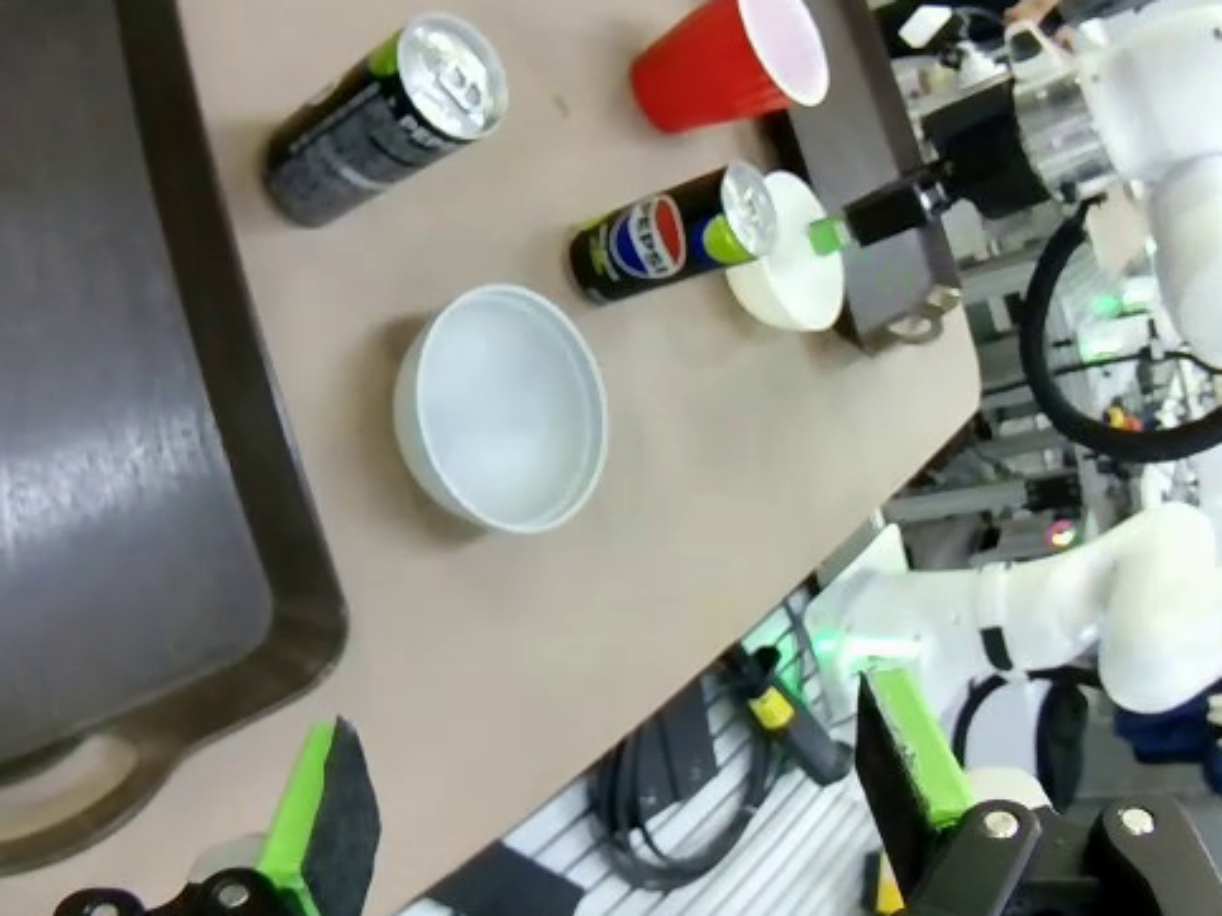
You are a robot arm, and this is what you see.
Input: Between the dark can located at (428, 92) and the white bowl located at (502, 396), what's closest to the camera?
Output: dark can
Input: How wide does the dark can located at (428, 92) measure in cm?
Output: 4.9
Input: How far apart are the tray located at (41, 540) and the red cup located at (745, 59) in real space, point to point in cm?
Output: 46.1
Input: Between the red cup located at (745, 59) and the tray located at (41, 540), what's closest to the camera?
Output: tray
